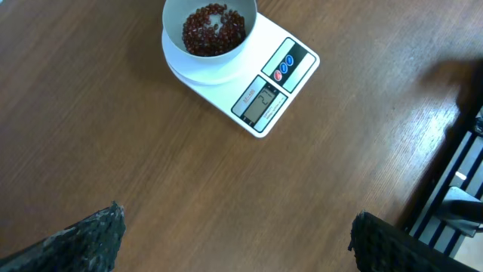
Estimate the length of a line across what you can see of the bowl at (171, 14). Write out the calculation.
Actual span ≈ 11.4 cm
Opposite edges: (166, 32), (251, 32)
Apparent span = 251 − 166 = 85 px
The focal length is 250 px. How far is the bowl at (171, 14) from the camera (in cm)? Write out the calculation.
Depth = focal length × actual span ÷ apparent span = 250 × 11.4 ÷ 85 = 33.5 cm
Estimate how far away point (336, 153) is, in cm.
35.5
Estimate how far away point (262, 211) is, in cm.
34.8
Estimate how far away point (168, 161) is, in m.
0.37
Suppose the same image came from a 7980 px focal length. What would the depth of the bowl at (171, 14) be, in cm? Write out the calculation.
Depth = focal length × actual span ÷ apparent span = 7980 × 11.4 ÷ 85 = 1070.3 cm
